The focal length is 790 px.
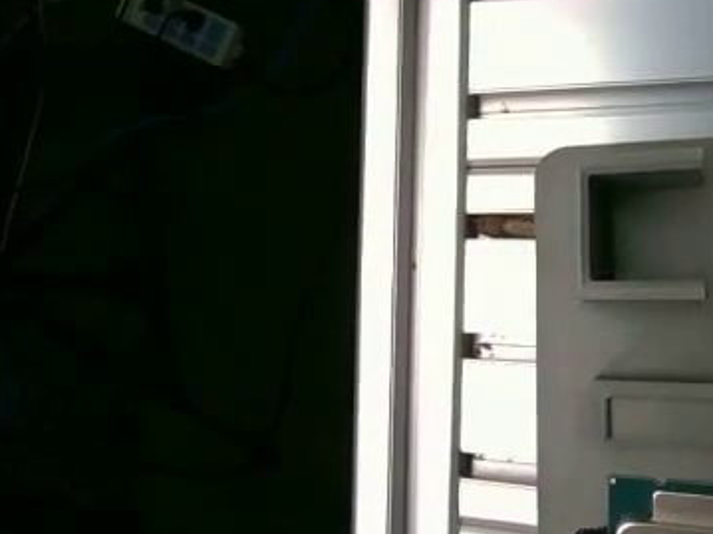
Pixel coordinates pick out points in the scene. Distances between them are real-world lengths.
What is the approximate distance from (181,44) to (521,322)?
1.159m

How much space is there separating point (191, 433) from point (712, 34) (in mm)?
1154

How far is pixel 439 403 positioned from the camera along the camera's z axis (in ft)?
0.795

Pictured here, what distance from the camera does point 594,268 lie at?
8.45 inches

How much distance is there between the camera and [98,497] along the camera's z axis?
1.344 m

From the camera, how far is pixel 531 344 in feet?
0.774

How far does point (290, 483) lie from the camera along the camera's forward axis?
117.8 cm

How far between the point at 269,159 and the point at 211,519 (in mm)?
571

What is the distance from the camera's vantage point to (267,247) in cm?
121.2

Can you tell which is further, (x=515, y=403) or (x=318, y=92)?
(x=318, y=92)

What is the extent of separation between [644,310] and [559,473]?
52 mm

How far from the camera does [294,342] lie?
3.892ft

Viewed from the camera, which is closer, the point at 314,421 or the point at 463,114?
the point at 463,114

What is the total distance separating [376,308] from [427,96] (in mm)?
69

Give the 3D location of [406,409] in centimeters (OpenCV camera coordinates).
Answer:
(1.6, 4.5, 24.8)

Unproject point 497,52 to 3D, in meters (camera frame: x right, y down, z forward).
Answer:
(0.044, -0.066, 0.244)

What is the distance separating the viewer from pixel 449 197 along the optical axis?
0.245 meters

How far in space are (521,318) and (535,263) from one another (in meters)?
0.017

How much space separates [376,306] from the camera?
0.249 m

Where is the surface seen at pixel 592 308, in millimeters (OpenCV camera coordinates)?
(68, 12, 226)

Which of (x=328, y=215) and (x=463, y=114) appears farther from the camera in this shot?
(x=328, y=215)
